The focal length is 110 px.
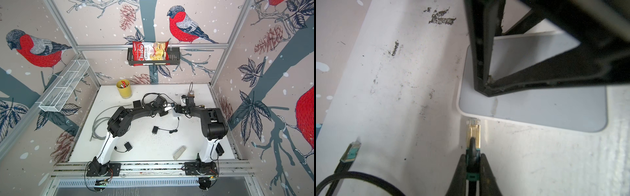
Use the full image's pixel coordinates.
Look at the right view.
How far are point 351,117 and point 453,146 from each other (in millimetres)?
204

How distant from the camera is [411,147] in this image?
0.441 ft

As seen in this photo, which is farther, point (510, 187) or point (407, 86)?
point (407, 86)

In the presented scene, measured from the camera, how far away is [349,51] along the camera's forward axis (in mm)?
244

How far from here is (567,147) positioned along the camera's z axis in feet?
0.27

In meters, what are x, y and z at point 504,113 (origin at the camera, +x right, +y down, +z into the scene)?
(0.026, 0.013, 0.090)

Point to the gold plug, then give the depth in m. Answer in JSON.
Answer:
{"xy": [473, 131], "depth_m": 0.090}

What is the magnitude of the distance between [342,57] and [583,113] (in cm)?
42.2

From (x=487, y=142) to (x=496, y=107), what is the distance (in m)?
0.04

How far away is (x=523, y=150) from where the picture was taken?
94 millimetres

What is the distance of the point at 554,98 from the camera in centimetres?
8.3

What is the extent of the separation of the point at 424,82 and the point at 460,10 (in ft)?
0.34

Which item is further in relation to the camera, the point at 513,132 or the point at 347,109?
the point at 347,109

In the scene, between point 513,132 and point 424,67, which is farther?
point 424,67

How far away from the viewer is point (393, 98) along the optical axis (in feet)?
0.54

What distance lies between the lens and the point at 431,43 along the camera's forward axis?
0.16 meters

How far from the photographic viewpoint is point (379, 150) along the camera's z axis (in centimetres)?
15.1

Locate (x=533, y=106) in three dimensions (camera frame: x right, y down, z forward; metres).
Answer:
(0.047, 0.008, 0.085)
